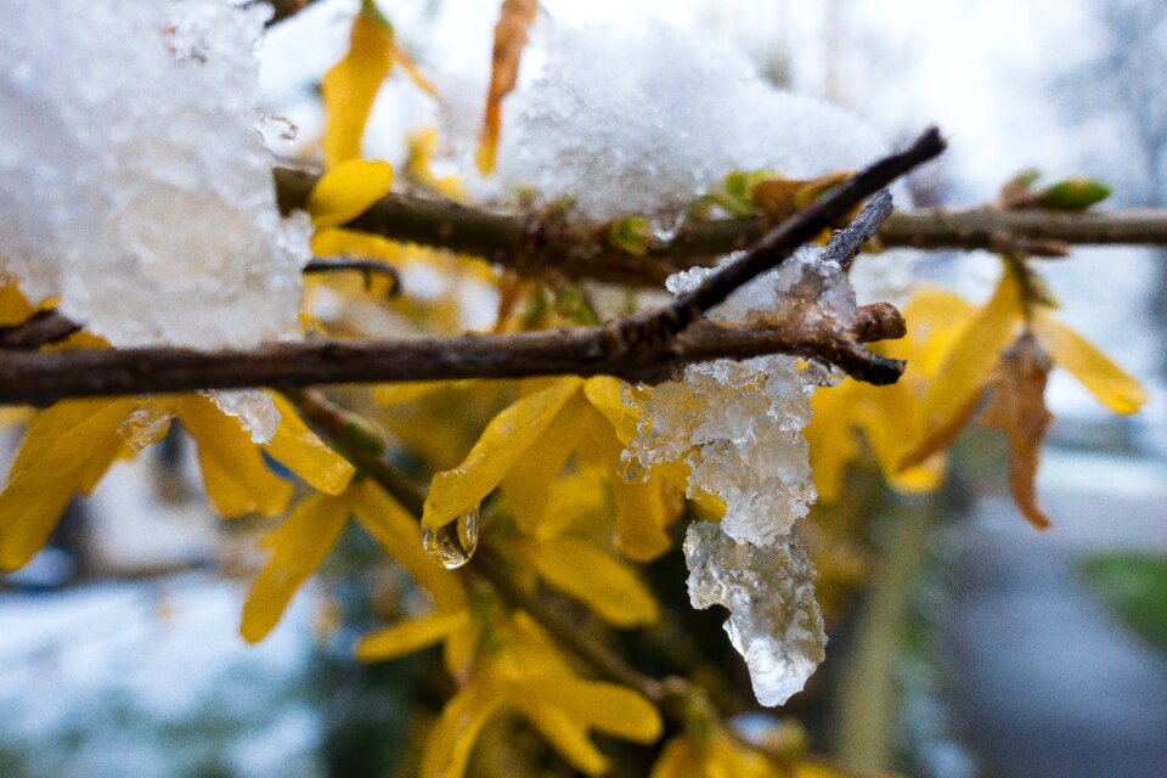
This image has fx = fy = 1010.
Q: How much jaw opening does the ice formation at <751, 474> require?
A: 0.6 inches.
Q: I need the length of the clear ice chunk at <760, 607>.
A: 0.7 inches.
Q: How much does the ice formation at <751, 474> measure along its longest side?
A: 1.5 inches.
